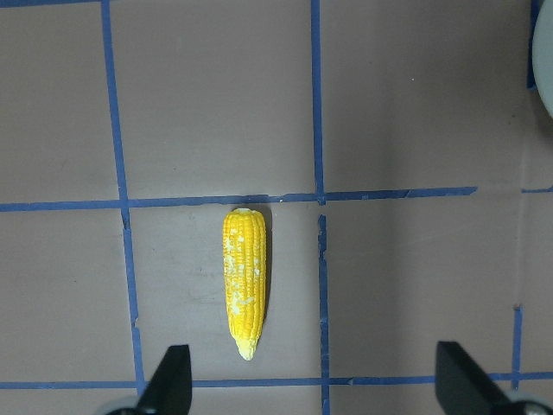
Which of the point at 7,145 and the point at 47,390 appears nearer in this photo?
the point at 7,145

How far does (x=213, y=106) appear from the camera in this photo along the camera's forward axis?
0.468 meters

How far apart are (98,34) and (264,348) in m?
0.427

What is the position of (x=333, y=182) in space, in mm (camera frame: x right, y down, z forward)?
(66, -31, 477)

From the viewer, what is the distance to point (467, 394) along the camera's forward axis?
120mm

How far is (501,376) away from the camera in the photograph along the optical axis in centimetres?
50.6

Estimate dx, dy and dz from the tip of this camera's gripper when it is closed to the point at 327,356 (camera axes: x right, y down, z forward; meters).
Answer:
(0.049, 0.130, 0.349)

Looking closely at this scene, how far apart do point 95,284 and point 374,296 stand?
0.349 m

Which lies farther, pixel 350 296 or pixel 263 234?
pixel 350 296

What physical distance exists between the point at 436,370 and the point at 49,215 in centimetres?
48.8

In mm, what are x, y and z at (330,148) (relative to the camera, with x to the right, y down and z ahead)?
(61, -72, 471)

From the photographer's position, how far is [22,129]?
1.569 ft

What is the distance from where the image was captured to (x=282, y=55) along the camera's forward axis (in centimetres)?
45.8

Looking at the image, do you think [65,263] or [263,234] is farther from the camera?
[65,263]

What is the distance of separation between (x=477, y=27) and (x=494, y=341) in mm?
375

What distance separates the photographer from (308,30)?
0.453m

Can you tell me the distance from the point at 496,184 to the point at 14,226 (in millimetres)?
587

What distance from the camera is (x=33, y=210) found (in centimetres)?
49.2

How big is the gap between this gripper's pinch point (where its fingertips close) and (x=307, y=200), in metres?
0.329

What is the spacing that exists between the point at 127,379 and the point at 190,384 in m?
0.440

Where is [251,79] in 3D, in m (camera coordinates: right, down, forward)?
(-0.032, -0.149, 0.463)

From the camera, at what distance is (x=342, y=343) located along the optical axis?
1.660ft

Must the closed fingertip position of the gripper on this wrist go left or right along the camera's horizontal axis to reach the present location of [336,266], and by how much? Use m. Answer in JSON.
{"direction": "right", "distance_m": 0.058}

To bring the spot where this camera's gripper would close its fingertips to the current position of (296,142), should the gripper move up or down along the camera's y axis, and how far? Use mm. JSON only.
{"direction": "up", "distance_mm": 136}

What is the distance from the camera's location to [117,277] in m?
0.502
